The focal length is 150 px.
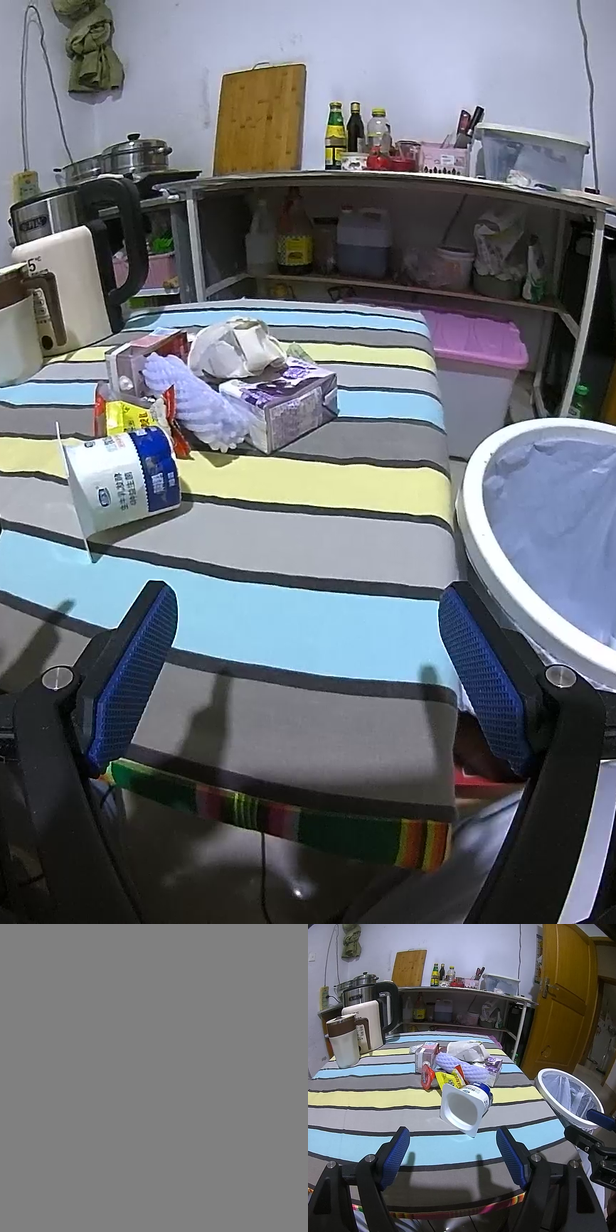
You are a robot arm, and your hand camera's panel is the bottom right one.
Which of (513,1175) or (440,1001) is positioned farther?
(440,1001)

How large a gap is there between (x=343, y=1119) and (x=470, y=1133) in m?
0.207

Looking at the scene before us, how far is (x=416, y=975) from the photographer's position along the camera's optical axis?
3.494 ft

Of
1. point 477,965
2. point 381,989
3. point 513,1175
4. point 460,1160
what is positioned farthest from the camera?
point 477,965

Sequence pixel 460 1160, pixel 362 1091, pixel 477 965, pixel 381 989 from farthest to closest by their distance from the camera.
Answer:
1. pixel 477 965
2. pixel 381 989
3. pixel 362 1091
4. pixel 460 1160

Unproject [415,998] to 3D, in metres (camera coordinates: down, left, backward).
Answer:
(-0.721, 0.403, -1.121)

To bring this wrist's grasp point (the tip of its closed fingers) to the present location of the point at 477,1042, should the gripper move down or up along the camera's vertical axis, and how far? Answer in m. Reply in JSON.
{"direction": "up", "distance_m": 0.119}

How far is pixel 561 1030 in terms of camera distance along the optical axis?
1095mm

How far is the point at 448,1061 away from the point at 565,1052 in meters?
1.490

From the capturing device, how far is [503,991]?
1.050 meters

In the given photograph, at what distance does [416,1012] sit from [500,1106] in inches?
48.30

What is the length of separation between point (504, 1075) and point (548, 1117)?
0.489 ft

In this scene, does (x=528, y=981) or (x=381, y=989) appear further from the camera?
(x=528, y=981)

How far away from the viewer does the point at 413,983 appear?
1.100 metres

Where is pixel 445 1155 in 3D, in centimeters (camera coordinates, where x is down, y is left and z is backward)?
(9.5, 1.9, -16.1)

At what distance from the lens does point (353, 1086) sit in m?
0.244

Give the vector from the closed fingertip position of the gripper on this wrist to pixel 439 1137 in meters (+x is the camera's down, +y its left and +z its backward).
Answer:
(0.035, 0.023, -0.056)

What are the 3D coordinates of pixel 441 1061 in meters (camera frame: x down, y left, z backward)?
(-0.033, 0.039, -0.286)

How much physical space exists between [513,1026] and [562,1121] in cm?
121.1

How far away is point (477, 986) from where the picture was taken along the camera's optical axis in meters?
1.149

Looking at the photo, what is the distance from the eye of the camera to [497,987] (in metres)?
1.053

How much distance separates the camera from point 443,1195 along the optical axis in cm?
11.7

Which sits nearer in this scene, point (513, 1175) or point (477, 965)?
point (513, 1175)

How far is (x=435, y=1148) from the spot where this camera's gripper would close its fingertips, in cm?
6.6

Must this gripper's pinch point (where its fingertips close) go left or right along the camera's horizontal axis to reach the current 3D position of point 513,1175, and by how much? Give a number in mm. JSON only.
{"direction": "right", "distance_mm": 40}

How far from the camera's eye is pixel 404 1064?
33.4 cm

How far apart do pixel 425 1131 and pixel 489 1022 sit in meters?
1.266
